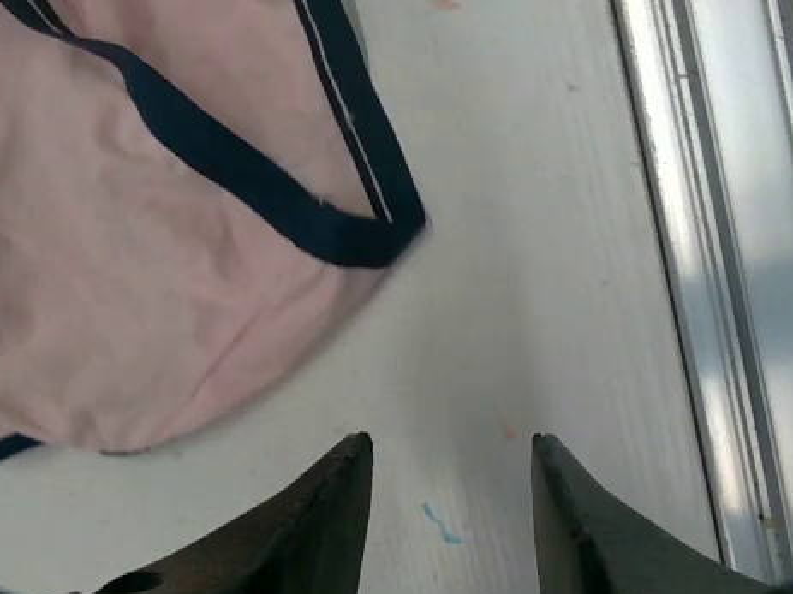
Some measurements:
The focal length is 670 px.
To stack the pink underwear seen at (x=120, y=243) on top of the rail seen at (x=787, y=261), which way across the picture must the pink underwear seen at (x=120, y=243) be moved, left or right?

right

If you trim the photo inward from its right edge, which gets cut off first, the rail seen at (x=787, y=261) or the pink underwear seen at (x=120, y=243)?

the rail

